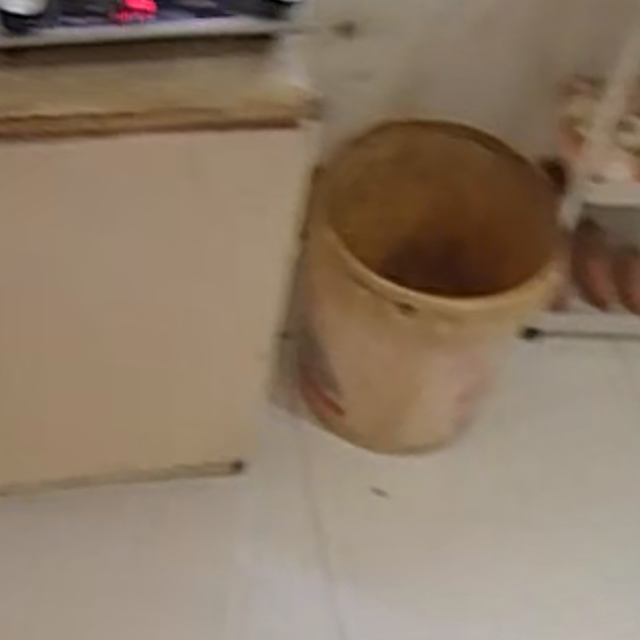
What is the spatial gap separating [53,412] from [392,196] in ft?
1.81

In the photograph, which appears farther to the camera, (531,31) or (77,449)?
(531,31)

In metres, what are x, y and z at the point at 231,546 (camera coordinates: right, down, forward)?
(-0.107, 0.265, 1.478)

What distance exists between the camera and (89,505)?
1470 millimetres

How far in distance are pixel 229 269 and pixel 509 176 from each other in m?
0.52

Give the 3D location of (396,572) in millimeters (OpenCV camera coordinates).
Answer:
(89, 295, 1492)

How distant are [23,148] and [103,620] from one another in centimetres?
63.3

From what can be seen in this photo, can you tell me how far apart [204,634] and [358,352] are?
14.59 inches

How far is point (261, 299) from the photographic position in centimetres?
112.7

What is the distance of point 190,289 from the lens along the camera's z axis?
108.8 cm

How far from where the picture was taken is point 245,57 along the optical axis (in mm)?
1014

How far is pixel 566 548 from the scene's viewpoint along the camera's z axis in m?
1.52

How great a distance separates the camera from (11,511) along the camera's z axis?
1427 mm

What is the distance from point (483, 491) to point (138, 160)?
74.6 cm

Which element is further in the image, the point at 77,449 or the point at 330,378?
the point at 330,378

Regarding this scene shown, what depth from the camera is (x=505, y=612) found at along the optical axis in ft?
4.81

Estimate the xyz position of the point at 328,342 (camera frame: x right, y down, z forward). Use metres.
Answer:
(0.009, 0.026, 1.538)

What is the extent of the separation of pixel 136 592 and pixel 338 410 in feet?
1.10

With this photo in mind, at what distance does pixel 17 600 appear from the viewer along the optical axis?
1.38m

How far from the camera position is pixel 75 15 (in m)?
0.93
